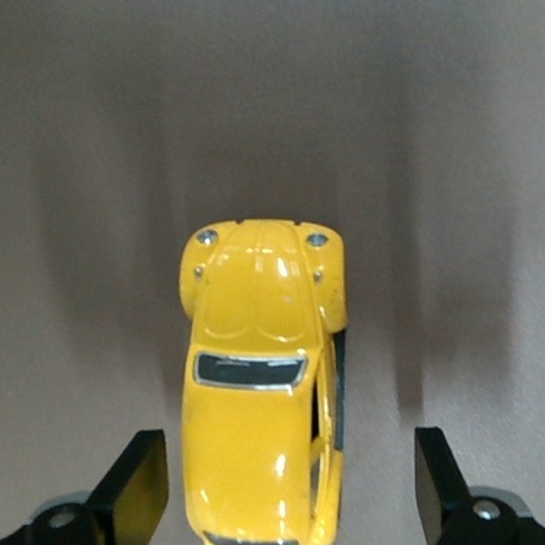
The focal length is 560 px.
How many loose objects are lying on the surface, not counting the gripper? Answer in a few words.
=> Just one
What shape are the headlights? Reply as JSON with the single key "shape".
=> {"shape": "round"}
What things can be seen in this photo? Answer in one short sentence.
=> A yellow toy car sits on a plain grey surface between two dark gripper fingers.
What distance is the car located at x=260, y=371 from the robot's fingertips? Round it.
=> about 4 cm
